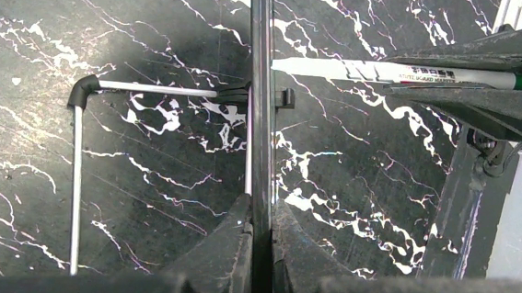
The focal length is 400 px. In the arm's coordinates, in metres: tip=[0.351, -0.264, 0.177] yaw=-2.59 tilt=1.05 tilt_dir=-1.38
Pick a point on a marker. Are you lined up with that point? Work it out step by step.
Marker: pixel (328, 68)
Spot straight below the gripper: (143, 195)
Offset right in the picture ≈ 0.049 m
Offset up in the picture ≈ 0.064 m
Picture right, in the arm's axes = (cos(yaw), sin(yaw)) = (cos(-2.59), sin(-2.59)) = (-0.852, -0.524)
Picture up, in the arm's axes = (-sin(yaw), cos(yaw)) = (0.524, -0.852)
Move = offset right × picture right + offset up × picture up = 0.049 × (-0.852, -0.524) + 0.064 × (0.524, -0.852) = (-0.008, -0.080) m
Goal = tip + move = (0.351, -0.264) + (-0.008, -0.080) = (0.343, -0.344) m
Length of the move = √((-0.008)² + (-0.080)²) = 0.080 m
Lined up (within 0.02 m)? 0.080 ≥ 0.02, so no
